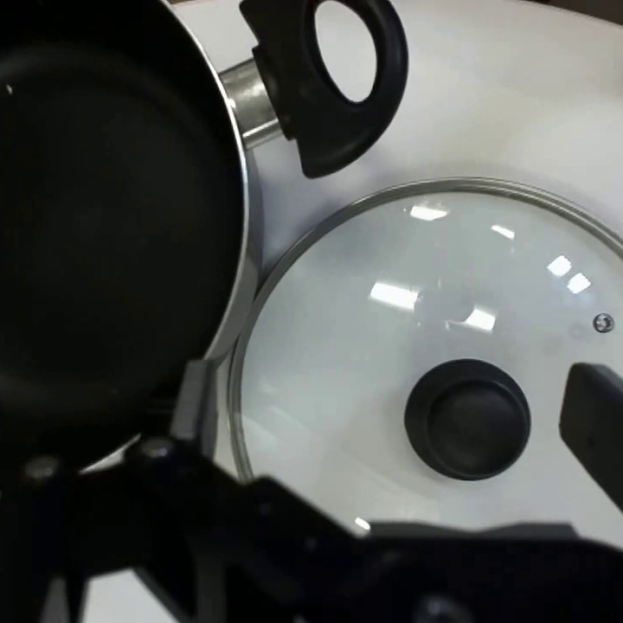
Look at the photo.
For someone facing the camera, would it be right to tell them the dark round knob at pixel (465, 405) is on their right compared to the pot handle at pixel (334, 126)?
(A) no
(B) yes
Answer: (A)
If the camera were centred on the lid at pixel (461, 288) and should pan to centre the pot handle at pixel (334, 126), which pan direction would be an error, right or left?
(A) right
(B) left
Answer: (A)
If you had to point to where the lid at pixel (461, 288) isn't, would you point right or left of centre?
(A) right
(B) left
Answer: (B)
